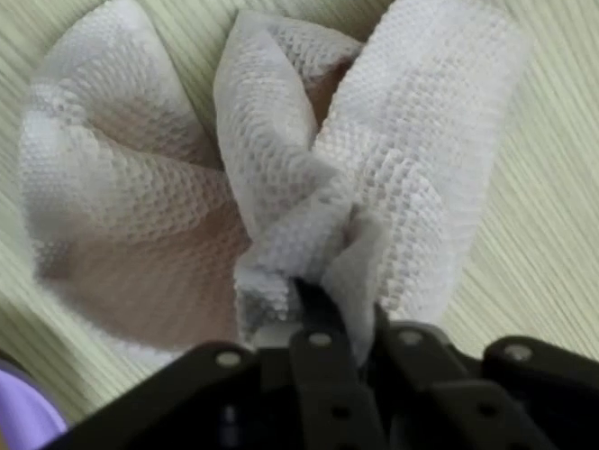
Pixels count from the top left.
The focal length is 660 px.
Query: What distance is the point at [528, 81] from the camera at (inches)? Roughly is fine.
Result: Estimated at 13 inches.
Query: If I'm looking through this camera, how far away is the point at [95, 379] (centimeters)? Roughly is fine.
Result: Roughly 32 centimeters from the viewpoint.
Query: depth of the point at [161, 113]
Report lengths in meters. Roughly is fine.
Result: 0.28 meters or so.
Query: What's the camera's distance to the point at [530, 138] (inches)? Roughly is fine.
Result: The depth is 14 inches.
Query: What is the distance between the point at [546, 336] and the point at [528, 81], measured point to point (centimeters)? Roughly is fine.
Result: Straight line: 15 centimeters.
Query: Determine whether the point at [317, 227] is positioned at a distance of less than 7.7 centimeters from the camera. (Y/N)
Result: N
